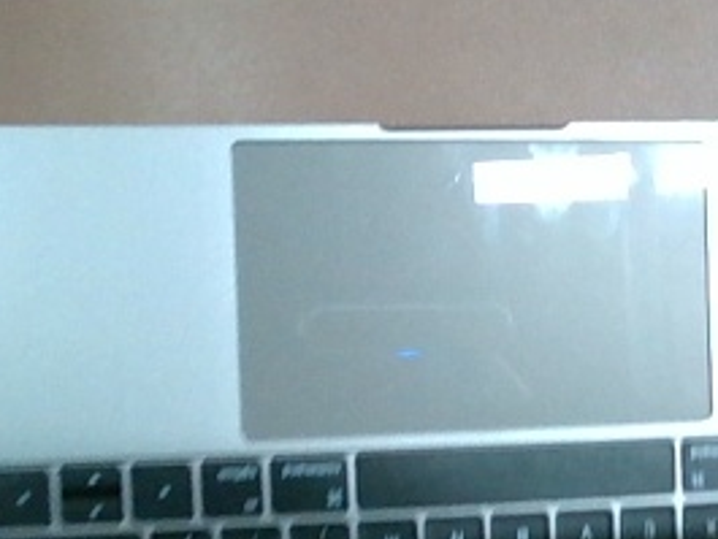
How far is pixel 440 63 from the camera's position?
0.312 m

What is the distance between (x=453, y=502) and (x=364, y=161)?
0.330 ft

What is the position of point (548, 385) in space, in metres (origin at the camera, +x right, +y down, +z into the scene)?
(0.055, 0.034, 0.300)

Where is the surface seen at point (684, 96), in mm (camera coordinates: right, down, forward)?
(97, -52, 307)

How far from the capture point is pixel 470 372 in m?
0.301

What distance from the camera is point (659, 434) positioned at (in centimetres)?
29.7

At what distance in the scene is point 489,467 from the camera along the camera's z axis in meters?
0.299

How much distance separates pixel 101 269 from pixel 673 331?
0.162 meters

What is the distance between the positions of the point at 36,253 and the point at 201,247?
0.144 feet

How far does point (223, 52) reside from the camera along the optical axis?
0.316 m

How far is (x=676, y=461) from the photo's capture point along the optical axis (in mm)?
297

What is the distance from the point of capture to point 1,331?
310 millimetres

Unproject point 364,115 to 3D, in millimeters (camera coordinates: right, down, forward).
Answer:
(3, -44, 313)

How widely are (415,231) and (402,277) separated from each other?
14 millimetres

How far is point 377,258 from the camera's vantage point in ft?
1.001

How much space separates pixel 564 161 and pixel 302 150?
75 millimetres

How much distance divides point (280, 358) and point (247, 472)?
33 mm

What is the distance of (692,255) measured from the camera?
301 millimetres
